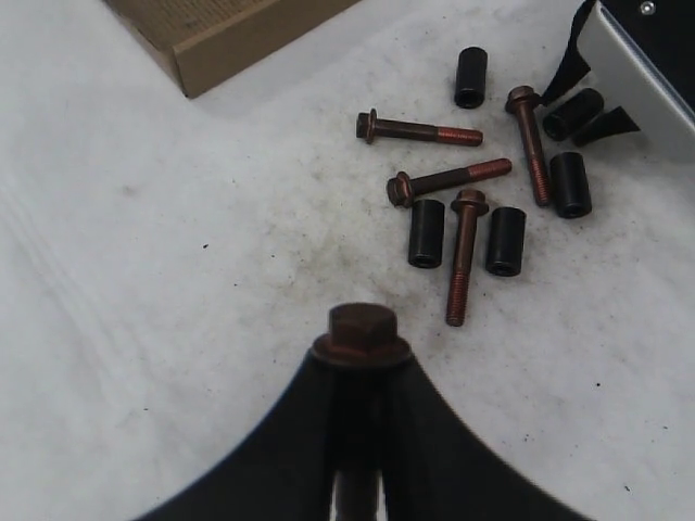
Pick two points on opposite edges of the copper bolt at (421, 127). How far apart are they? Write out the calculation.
True size ~ 6.7 cm
Edges: (356, 125), (470, 129)
Apparent size = sqrt((470 - 356)**2 + (129 - 125)**2) = 114 px
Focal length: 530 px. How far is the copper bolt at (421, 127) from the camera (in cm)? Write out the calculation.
Distance from the camera = focal length * true size / apparent size = 530 * 6.7 / 114 = 31.1 cm
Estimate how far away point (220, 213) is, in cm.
29.2
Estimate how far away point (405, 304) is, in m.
0.277
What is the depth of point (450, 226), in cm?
29.6
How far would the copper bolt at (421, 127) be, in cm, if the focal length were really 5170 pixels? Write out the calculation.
Distance from the camera = focal length * true size / apparent size = 5170 * 6.7 / 114 = 303.9 cm
